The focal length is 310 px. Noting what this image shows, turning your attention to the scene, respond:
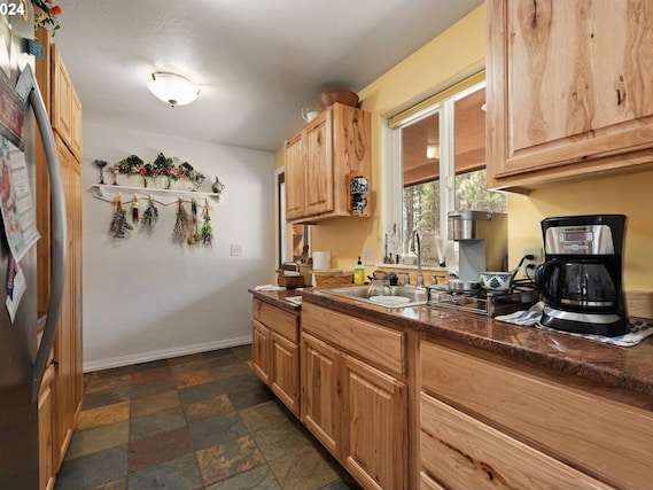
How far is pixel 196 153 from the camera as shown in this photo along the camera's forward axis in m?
3.52

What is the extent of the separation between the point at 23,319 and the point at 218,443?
156 cm

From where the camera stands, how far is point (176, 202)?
11.2 feet

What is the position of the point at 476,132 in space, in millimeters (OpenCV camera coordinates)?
(840, -626, 1695)

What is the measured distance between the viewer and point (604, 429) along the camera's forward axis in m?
0.64

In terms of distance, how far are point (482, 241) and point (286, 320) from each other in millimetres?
1263

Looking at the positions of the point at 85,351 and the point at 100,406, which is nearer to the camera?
the point at 100,406

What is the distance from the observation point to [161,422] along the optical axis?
210 centimetres

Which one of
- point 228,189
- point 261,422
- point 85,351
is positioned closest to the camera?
point 261,422

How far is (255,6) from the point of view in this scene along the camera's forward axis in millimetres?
1557

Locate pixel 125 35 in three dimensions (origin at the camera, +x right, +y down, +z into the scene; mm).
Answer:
(-1134, -1192, 1818)

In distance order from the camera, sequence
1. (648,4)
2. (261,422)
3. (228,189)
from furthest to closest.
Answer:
(228,189) → (261,422) → (648,4)

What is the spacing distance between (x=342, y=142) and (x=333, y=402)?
63.8 inches

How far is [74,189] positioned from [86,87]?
1.08 m

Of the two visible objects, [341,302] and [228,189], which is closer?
[341,302]

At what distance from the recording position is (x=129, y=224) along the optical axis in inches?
127

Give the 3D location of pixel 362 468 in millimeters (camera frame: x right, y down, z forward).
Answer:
(158, 976, 1351)

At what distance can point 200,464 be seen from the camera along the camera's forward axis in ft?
5.56

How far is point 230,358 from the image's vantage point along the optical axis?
3.28 meters

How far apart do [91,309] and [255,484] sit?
2526mm

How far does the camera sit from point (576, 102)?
90cm

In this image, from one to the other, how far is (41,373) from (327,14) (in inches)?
72.2

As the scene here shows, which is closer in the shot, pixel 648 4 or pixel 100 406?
pixel 648 4
